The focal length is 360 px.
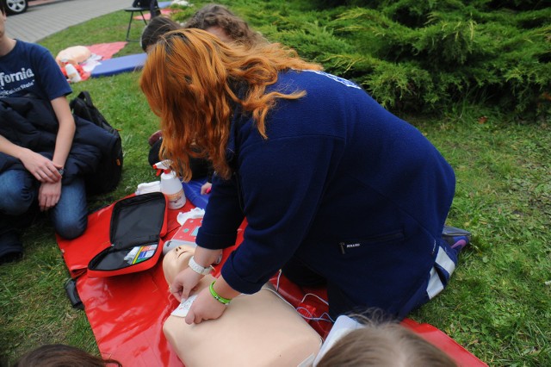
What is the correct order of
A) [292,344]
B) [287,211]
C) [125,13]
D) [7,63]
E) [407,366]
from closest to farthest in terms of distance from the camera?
[407,366]
[287,211]
[292,344]
[7,63]
[125,13]

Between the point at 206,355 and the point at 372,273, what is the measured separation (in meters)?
0.71

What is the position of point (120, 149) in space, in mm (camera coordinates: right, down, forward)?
(-1208, -264, 2787)

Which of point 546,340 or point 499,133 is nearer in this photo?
point 546,340

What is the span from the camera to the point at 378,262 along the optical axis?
54.9 inches

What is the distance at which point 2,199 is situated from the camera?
225 cm

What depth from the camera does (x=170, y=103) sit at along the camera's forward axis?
110 centimetres

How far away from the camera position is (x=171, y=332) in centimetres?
150

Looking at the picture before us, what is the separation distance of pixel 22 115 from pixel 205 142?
195 cm

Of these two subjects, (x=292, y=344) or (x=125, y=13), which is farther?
(x=125, y=13)

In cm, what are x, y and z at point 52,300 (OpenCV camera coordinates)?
(-127, 67, 205)

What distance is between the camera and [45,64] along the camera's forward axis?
2.45 metres

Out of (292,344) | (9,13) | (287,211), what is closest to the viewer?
(287,211)

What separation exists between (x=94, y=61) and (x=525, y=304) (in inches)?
247

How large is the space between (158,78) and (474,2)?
3.68 metres

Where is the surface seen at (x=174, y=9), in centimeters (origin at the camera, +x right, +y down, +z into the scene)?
(-162, -279, 574)

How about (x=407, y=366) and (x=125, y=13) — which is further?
(x=125, y=13)

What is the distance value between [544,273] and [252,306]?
1532 millimetres

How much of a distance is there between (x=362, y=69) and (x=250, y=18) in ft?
5.86

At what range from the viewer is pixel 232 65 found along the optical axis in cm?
108

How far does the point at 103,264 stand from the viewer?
6.70 ft

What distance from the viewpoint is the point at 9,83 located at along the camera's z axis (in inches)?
93.8

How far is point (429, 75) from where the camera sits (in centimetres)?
305
